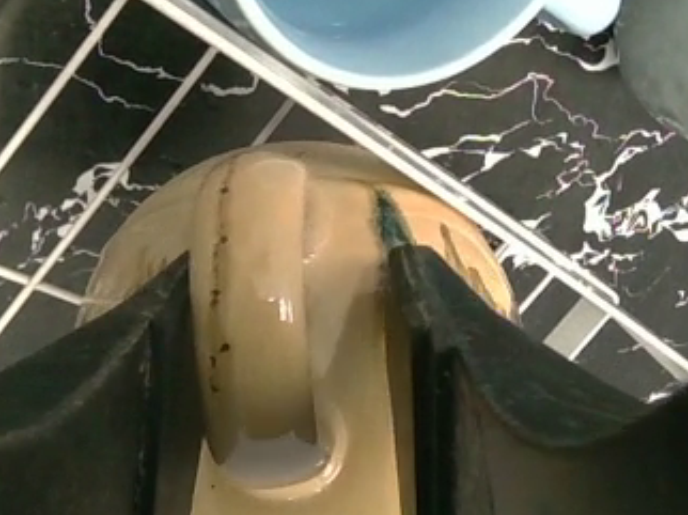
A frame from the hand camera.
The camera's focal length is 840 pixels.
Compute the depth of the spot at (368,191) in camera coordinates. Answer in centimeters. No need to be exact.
Roughly 15 centimeters
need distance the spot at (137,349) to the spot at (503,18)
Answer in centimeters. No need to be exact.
Roughly 13 centimeters
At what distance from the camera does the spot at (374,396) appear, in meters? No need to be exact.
Roughly 0.14 meters
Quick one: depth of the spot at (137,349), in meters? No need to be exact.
Roughly 0.10 meters
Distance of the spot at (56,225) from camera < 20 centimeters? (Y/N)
N
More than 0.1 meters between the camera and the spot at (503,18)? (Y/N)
Y
